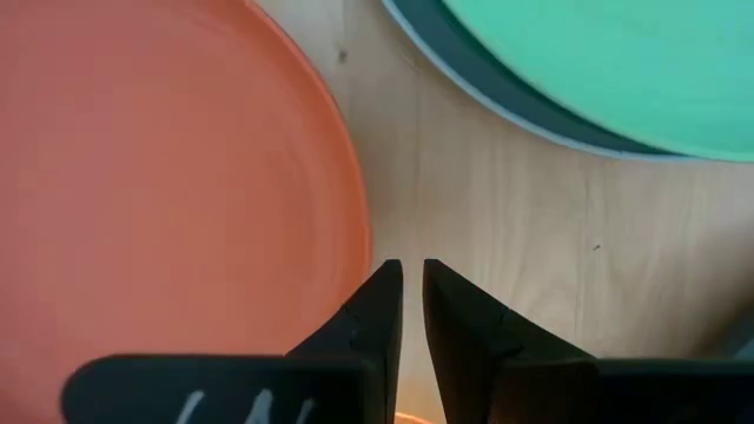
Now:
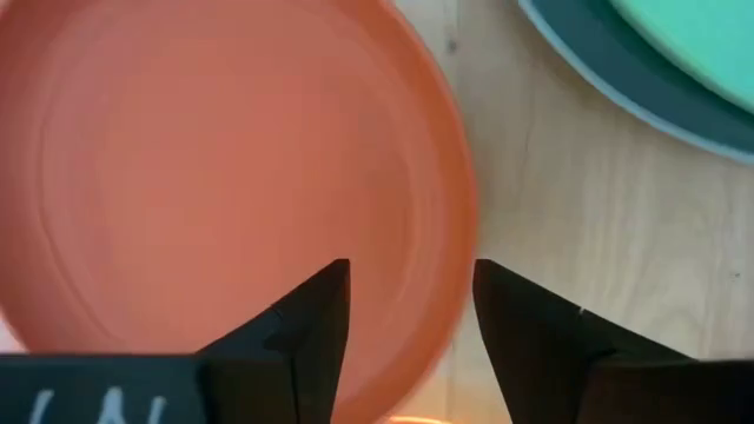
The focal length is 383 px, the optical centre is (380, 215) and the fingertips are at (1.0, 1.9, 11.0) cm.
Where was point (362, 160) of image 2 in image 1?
[264, 166]
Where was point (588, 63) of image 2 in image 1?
[457, 70]
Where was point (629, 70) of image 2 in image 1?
[493, 79]
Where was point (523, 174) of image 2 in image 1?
[417, 174]
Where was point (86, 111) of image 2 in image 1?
out of view
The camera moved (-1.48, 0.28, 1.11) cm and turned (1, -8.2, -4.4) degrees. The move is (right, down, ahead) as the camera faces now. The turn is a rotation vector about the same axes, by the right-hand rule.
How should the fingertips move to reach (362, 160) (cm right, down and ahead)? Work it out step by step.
In image 1: (264, 166)
Lens distortion: small
With the camera's turn undone = (264, 166) rotated by (-1, 8.2, 4.4) degrees = (326, 168)
Disparity in x = 326 - 362 = -36 px
Pixels from centre = 326 - 380 = -54 px
Depth = (focal length · move right - pixels from centre · move ahead) / disparity = (383 · (-1.48) - (-54) · 1.11) / (-36) = (-566.84 - (-59.94)) / (-36) = -506.9 / (-36) = 14.1 cm
Right of the camera = (x - centre x) · depth / focal length = (362 - 380) · 14.1 / 383 = -0.7 cm
Down from the camera = (y - centre y) · depth / focal length = (160 - 215) · 14.1 / 383 = -2.0 cm
Offset = (right, down, depth) - fingertips = (-0.7, -2.0, 14.1) - (1.0, 1.9, 11.0) = (-1.7, -3.9, 3.1) cm
If I closed now, would that point be between the fingertips? no
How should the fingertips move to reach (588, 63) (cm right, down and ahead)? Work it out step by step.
In image 1: (457, 70)
Lens distortion: small
With the camera's turn undone = (457, 70) rotated by (-1, 8.2, 4.4) degrees = (527, 80)
Disparity in x = 527 - 588 = -61 px
Pixels from centre = 527 - 380 = 147 px
Depth = (focal length · move right - pixels from centre · move ahead) / disparity = (383 · (-1.48) - 147 · 1.11) / (-61) = (-566.84 - 163.17) / (-61) = -730.01 / (-61) = 12.0 cm
Right of the camera = (x - centre x) · depth / focal length = (588 - 380) · 12.0 / 383 = 6.5 cm
Down from the camera = (y - centre y) · depth / focal length = (63 - 215) · 12.0 / 383 = -4.8 cm
Offset = (right, down, depth) - fingertips = (6.5, -4.8, 12.0) - (1.0, 1.9, 11.0) = (5.5, -6.7, 1.0) cm
If I closed now, would that point be between the fingertips? no
